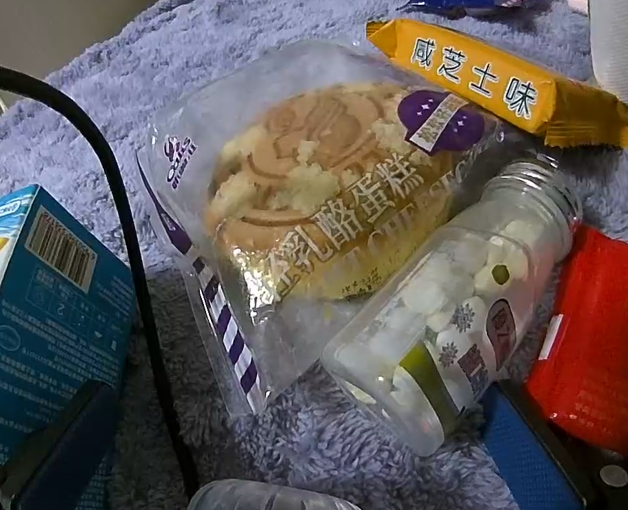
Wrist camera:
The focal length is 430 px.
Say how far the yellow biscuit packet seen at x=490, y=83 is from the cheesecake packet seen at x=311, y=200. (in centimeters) roughly 6.7 cm
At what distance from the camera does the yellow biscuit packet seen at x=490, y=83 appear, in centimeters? roughly 11.4 cm
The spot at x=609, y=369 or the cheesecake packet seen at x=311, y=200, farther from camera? the cheesecake packet seen at x=311, y=200
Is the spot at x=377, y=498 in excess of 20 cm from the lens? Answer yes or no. no
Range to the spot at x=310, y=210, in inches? roughly 4.2 in
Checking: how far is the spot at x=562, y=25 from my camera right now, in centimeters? roughly 18.9 cm
